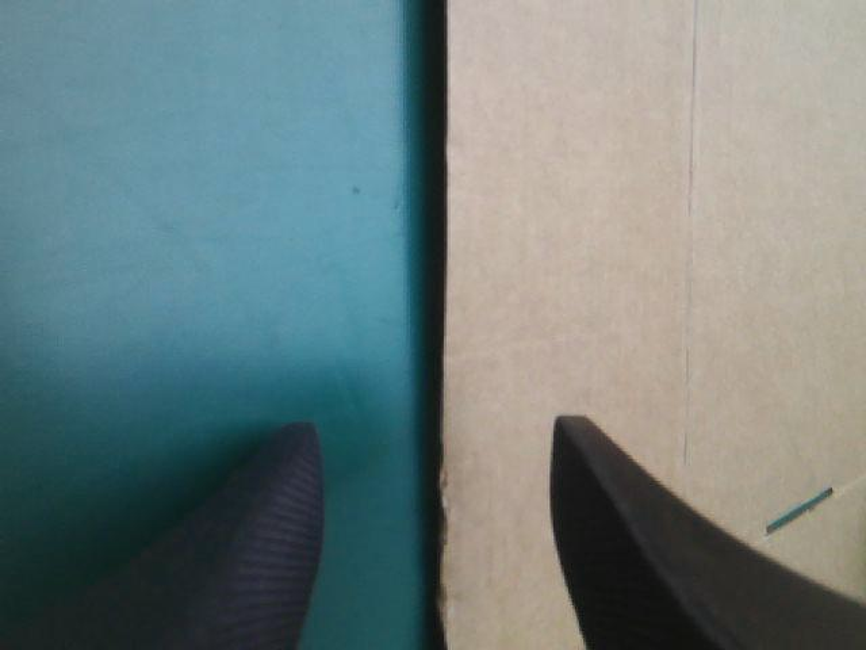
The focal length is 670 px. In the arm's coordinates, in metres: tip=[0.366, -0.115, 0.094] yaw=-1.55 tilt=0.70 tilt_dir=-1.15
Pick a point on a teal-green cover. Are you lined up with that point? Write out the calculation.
Teal-green cover: pixel (203, 203)
Spot straight below the gripper: (378, 442)
Gap right in the image ~ -0.032 m
Gap up in the image ~ 0.048 m
Image right, in the arm's axes = (cos(yaw), sin(yaw)) = (cos(-1.55), sin(-1.55)) = (0.021, -1.000)
Image up, in the arm's axes = (-sin(yaw), cos(yaw)) = (1.000, 0.021)
Move = gap right * image right + gap up * image up = -0.032 * (0.021, -1.000) + 0.048 * (1.000, 0.021) = (0.047, 0.033) m
Goal = tip + move = (0.366, -0.115) + (0.047, 0.033) = (0.413, -0.082) m
Distance to move = sqrt(0.047**2 + 0.033**2) = 0.057 m
Lined up (within 0.02 m)? 0.057 >= 0.02, so no
